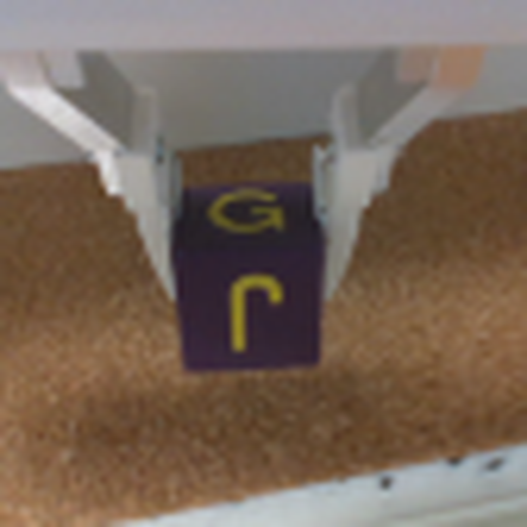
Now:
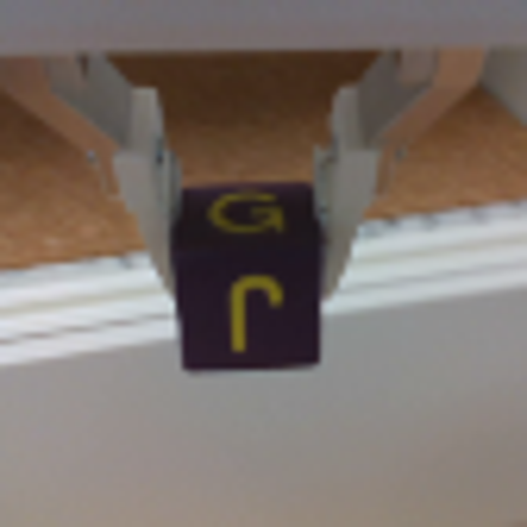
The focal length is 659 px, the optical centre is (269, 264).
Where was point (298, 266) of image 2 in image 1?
moved
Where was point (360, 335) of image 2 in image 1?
out of view
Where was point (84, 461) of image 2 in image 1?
out of view
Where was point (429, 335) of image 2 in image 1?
out of view
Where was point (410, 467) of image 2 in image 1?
out of view
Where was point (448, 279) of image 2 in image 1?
out of view
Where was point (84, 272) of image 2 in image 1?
[336, 497]
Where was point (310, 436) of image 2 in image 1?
out of view
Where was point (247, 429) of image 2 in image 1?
out of view
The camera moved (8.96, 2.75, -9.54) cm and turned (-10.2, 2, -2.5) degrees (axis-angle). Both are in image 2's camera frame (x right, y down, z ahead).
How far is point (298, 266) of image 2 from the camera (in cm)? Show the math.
Match in image 1: it moved, so can't triangulate
Depth by eye ≈ 16.1 cm
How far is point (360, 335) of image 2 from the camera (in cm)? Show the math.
Match in image 1: out of view, so can't triangulate
Depth by eye ≈ 31.2 cm
